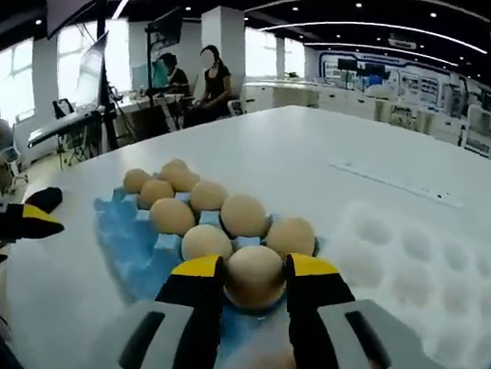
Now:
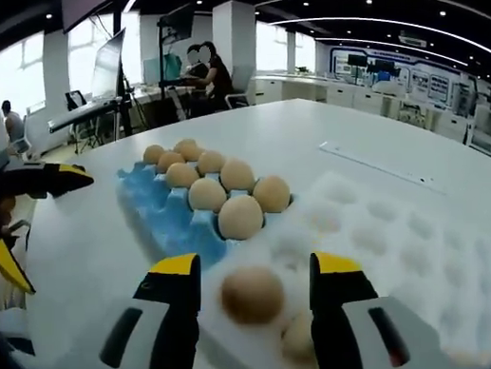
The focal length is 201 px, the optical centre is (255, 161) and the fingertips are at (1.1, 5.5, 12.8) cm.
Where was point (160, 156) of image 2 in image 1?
[142, 184]
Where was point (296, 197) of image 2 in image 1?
[324, 241]
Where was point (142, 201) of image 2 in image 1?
[124, 246]
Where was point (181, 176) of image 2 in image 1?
[170, 217]
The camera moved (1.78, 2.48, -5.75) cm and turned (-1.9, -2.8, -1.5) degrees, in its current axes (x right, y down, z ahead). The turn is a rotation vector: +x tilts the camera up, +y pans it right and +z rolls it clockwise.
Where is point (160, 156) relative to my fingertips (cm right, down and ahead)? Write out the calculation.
Match in image 1: (142, 184)
Lens distortion: too large to triangulate
Depth by eye ≈ 28.1 cm
Right of the camera ≈ -14.5 cm
Down from the camera ≈ -0.8 cm
From the fingertips = (right, down, depth) − fingertips = (-14.5, -0.8, 28.1) − (1.1, 5.5, 12.8) = (-15.6, -6.3, 15.3) cm
If I closed now, would that point be between the fingertips? no
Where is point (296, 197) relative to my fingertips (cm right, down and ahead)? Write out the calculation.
Match in image 1: (324, 241)
Lens distortion: too large to triangulate
Depth by eye ≈ 21.4 cm
Right of the camera ≈ 4.6 cm
Down from the camera ≈ 3.9 cm
From the fingertips = (right, down, depth) − fingertips = (4.6, 3.9, 21.4) − (1.1, 5.5, 12.8) = (3.5, -1.6, 8.6) cm
If I closed now, would that point be between the fingertips? no
